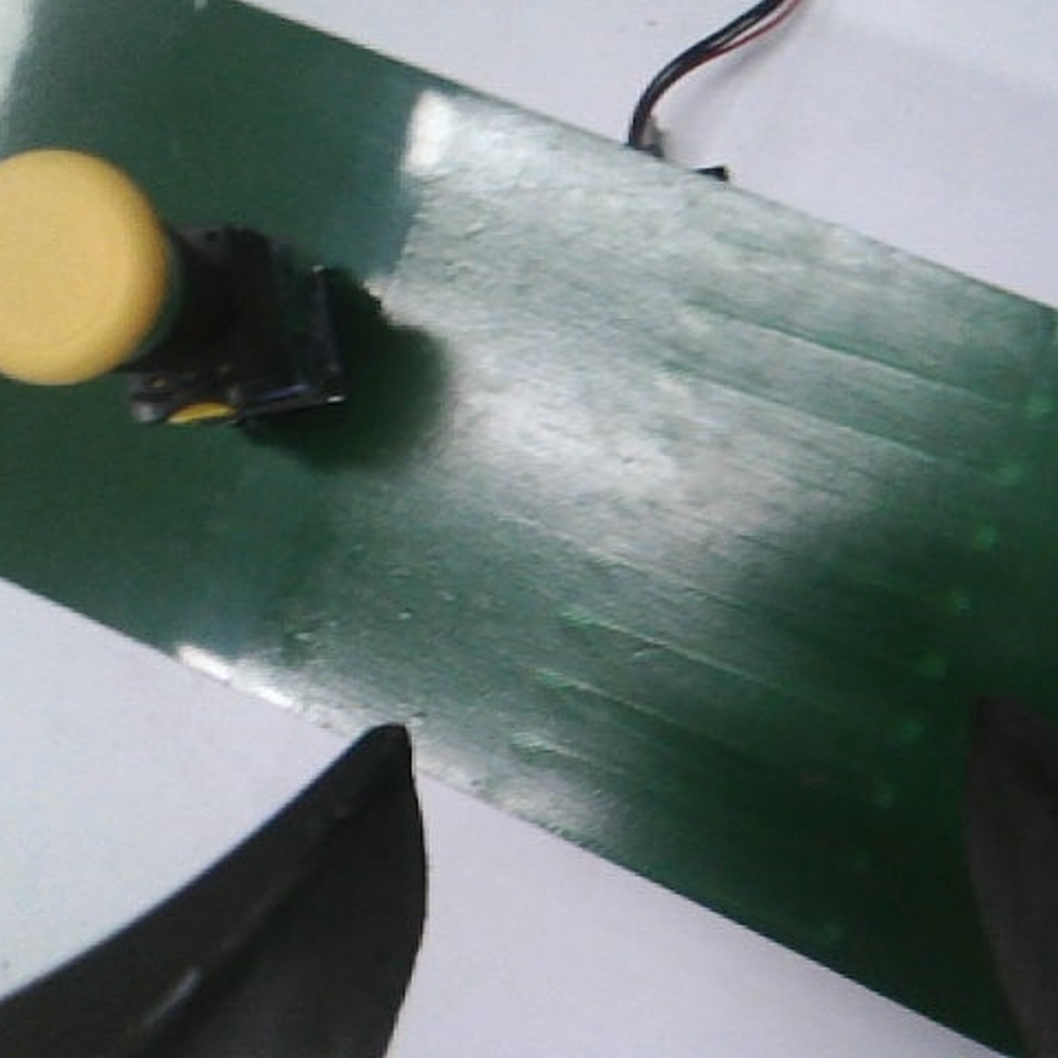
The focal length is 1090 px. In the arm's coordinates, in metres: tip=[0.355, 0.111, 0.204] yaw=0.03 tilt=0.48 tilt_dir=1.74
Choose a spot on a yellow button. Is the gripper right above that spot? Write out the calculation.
Yellow button: pixel (71, 233)
Going straight down, the gripper lands at: (746, 716)
Error right in the picture ~ -0.103 m
Error up in the picture ~ 0.083 m
Picture right, in the arm's axes = (cos(yaw), sin(yaw)) = (cos(0.03), sin(0.03)) = (1.000, 0.030)
Picture up, in the arm's axes = (-sin(yaw), cos(yaw)) = (-0.030, 1.000)
Move = error right * picture right + error up * picture up = -0.103 * (1.000, 0.030) + 0.083 * (-0.030, 1.000) = (-0.105, 0.080) m
Target = tip + move = (0.355, 0.111) + (-0.105, 0.080) = (0.250, 0.191) m
Distance to move = sqrt((-0.105)**2 + 0.080**2) = 0.132 m
Lined up (within 0.02 m)? 0.132 >= 0.02, so no
